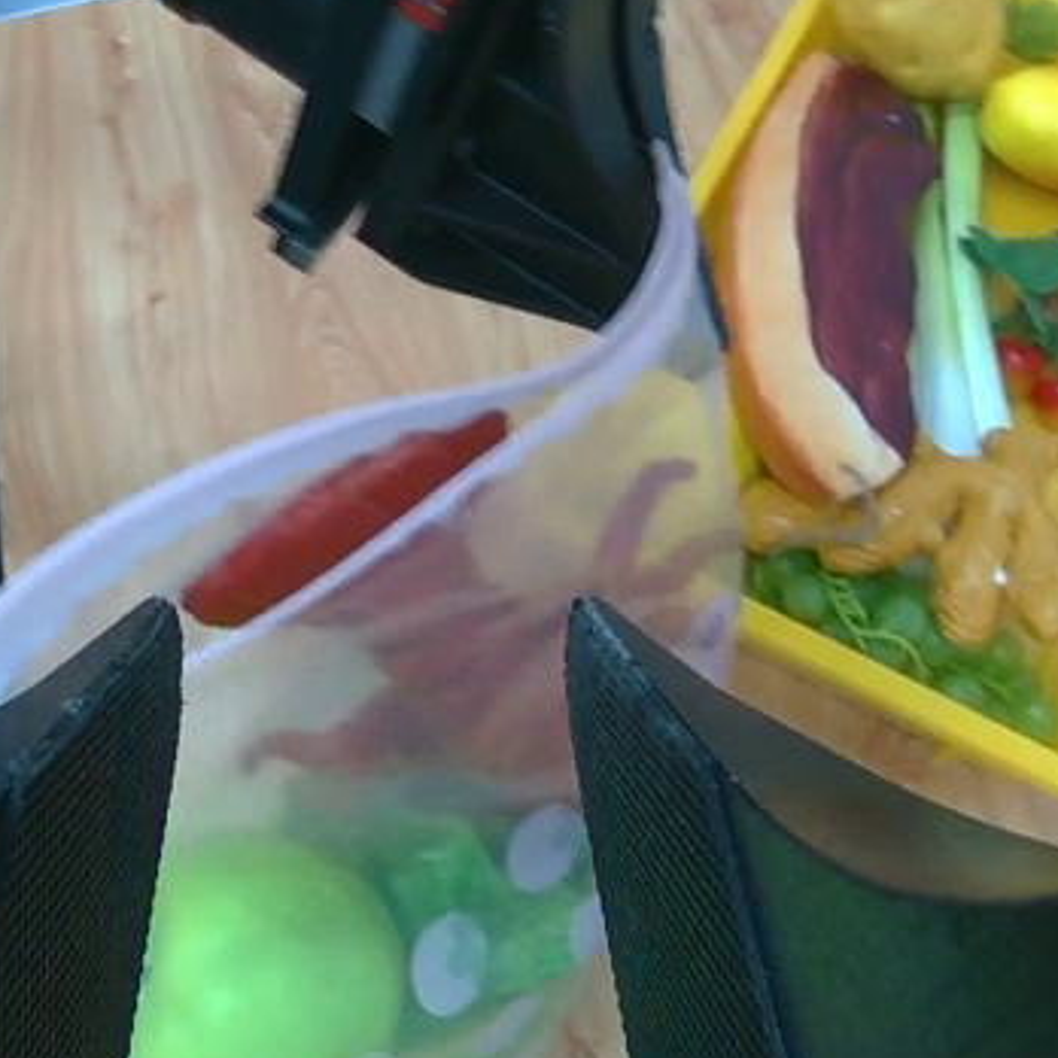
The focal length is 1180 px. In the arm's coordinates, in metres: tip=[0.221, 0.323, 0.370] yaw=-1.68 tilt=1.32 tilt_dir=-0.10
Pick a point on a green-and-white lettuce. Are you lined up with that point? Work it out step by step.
Green-and-white lettuce: pixel (497, 910)
Where the gripper would land if it went straight down: (411, 822)
Gap right in the picture ≈ 0.021 m
Gap up in the picture ≈ -0.017 m
Picture right, in the arm's axes = (cos(yaw), sin(yaw)) = (cos(-1.68), sin(-1.68)) = (-0.109, -0.994)
Picture up, in the arm's axes = (-sin(yaw), cos(yaw)) = (0.994, -0.109)
Move = gap right × picture right + gap up × picture up = 0.021 × (-0.109, -0.994) + (-0.017) × (0.994, -0.109) = (-0.019, -0.019) m
Target = tip + move = (0.221, 0.323) + (-0.019, -0.019) = (0.202, 0.304) m
Length of the move = √((-0.019)² + (-0.019)²) = 0.027 m
Lined up (within 0.02 m)? 0.027 ≥ 0.02, so no
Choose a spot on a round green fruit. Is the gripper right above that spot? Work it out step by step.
Round green fruit: pixel (253, 986)
Where the gripper would land if it went straight down: (411, 822)
Gap right in the picture ≈ -0.037 m
Gap up in the picture ≈ -0.036 m
Picture right, in the arm's axes = (cos(yaw), sin(yaw)) = (cos(-1.68), sin(-1.68)) = (-0.109, -0.994)
Picture up, in the arm's axes = (-sin(yaw), cos(yaw)) = (0.994, -0.109)
Move = gap right × picture right + gap up × picture up = -0.037 × (-0.109, -0.994) + (-0.036) × (0.994, -0.109) = (-0.032, 0.041) m
Target = tip + move = (0.221, 0.323) + (-0.032, 0.041) = (0.189, 0.364) m
Length of the move = √((-0.032)² + 0.041²) = 0.052 m
Lined up (within 0.02 m)? 0.052 ≥ 0.02, so no
